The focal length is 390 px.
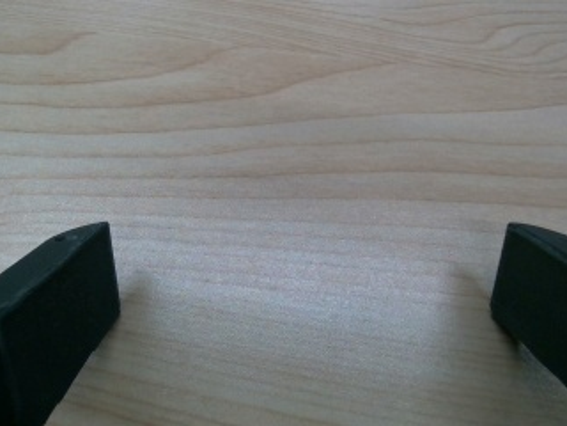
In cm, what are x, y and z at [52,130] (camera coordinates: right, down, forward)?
(-7.3, -2.6, 11.9)

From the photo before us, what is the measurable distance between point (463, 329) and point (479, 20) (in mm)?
118

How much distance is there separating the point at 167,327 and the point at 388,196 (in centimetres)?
7.0

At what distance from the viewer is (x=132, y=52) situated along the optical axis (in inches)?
5.33

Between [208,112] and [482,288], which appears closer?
[482,288]

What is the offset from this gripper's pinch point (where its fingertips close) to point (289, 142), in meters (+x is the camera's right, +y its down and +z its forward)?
(-0.004, -0.028, 0.007)

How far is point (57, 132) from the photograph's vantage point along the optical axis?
11.9cm

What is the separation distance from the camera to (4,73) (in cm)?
12.9

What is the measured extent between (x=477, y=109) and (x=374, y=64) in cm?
3.7

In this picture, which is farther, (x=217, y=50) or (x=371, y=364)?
(x=217, y=50)

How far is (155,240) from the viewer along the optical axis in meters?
0.10

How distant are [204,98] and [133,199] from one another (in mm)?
42

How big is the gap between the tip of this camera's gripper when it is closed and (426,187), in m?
0.04

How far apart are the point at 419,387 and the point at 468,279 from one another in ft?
0.10

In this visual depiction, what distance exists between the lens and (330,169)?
11.6 cm

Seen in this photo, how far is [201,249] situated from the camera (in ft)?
0.34

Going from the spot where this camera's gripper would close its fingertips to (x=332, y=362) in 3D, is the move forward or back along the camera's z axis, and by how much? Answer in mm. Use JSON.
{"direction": "back", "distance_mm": 21}

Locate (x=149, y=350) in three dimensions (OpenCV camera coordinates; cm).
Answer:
(-3.2, 3.3, 9.1)

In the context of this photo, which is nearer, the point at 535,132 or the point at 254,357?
the point at 254,357

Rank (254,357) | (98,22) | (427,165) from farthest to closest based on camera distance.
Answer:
(98,22) → (427,165) → (254,357)

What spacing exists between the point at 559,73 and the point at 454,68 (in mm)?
36

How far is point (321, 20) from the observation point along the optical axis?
14.5cm

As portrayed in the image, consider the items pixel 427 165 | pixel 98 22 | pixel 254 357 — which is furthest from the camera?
pixel 98 22

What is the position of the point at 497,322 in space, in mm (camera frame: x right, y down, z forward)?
(53, 27, 97)

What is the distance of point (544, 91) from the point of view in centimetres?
13.2

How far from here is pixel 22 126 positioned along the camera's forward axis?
0.392ft

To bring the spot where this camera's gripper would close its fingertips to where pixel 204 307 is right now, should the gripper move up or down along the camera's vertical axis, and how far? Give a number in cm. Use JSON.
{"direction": "down", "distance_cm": 1.7}
